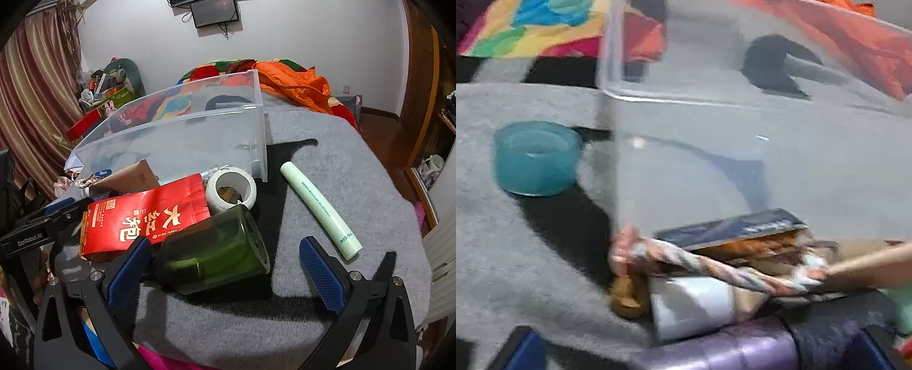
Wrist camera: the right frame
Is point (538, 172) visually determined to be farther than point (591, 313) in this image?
Yes

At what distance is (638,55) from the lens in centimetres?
25.8

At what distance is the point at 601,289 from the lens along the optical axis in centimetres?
13.7

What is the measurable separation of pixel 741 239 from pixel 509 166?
4.02 inches

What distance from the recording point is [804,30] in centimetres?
25.5

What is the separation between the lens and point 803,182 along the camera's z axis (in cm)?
14.2

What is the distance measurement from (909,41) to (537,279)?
0.300 metres

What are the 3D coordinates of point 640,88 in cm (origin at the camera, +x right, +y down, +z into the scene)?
(-1.2, -2.7, 11.1)

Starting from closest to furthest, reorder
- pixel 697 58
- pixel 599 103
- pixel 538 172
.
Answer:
pixel 538 172, pixel 599 103, pixel 697 58

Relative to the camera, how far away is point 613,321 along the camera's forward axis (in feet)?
0.418

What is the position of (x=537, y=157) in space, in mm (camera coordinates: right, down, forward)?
(-61, -12, 160)

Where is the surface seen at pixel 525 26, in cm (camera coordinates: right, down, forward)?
(-24.0, -24.4, 54.9)

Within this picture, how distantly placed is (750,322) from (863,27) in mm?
238

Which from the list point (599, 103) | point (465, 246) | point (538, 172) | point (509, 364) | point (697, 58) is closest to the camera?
point (509, 364)

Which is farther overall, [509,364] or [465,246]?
[465,246]

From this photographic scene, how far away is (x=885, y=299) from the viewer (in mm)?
120

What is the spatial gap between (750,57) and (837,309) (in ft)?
0.644

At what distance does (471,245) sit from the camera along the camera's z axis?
0.141 meters

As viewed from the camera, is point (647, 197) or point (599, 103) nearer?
point (647, 197)

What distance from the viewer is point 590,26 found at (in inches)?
22.10

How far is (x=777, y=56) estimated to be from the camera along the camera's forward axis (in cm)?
26.6

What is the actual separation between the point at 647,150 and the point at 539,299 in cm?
6.3

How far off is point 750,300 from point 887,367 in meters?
0.046
